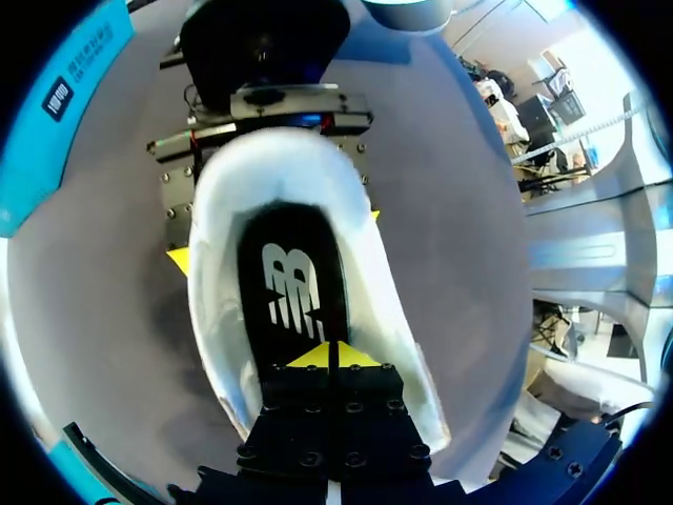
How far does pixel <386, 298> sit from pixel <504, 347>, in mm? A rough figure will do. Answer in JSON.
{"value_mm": 277}
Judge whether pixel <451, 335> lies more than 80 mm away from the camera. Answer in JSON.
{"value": true}
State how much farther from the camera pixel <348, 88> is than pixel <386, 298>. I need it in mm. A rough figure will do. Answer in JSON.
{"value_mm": 96}
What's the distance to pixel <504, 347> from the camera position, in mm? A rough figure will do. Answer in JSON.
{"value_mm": 224}
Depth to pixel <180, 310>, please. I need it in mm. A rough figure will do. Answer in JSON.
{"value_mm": 136}
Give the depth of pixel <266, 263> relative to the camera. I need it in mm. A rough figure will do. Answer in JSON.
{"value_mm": 113}
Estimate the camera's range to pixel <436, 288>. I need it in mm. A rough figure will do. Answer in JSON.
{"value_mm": 193}
